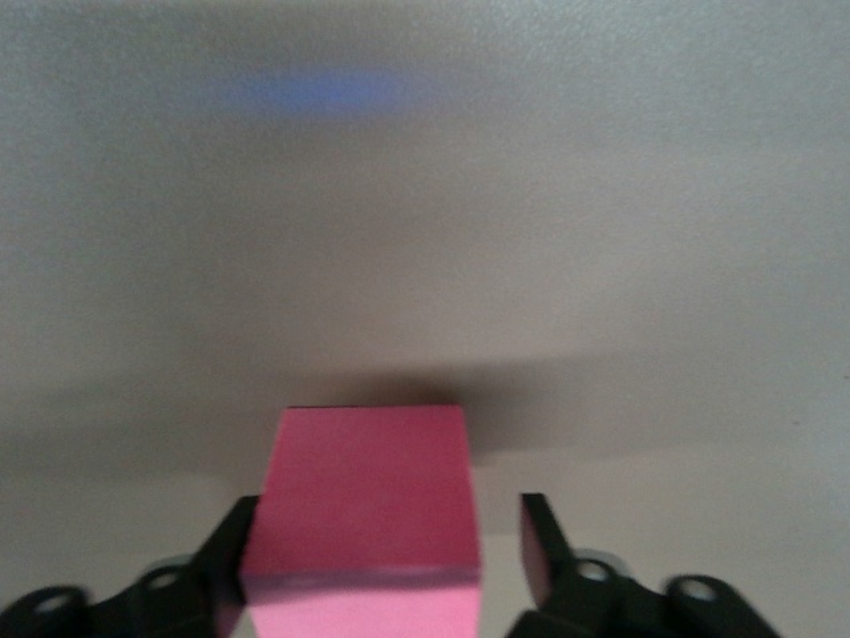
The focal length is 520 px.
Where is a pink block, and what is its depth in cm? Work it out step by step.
Pixel: (361, 548)
Edges: (254, 521), (474, 521)
Apparent size = 474 − 254 = 220 px
Real size ≈ 5.7 cm
Distance from the camera = focal length × real size / apparent size = 520 × 5.7 / 220 = 13.5 cm
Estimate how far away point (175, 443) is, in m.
0.174
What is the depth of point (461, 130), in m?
0.125
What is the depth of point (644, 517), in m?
0.205
